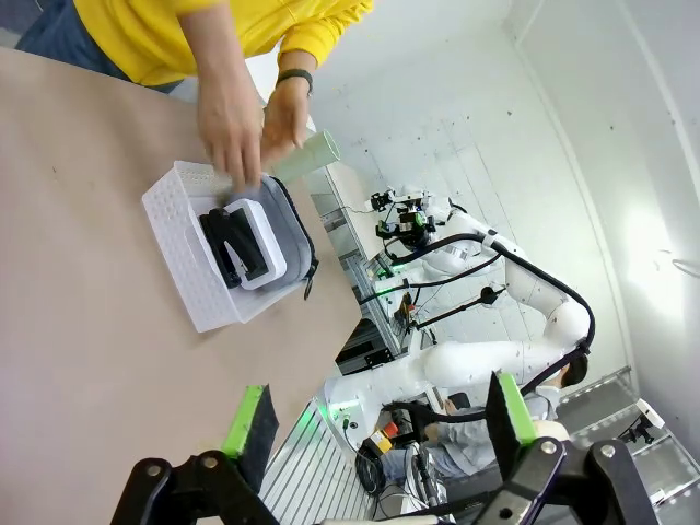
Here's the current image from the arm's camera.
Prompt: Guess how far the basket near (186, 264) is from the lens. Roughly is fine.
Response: That's 0.46 meters.

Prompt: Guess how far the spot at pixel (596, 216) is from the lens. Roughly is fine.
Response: That's 3.05 meters.

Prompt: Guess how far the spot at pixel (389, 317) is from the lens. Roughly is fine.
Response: That's 2.23 meters.

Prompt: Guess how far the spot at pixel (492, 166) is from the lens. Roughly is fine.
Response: That's 3.25 meters.

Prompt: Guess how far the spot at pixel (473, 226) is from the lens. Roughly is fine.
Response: That's 1.08 meters.

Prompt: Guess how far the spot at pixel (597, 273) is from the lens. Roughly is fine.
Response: That's 3.16 meters.

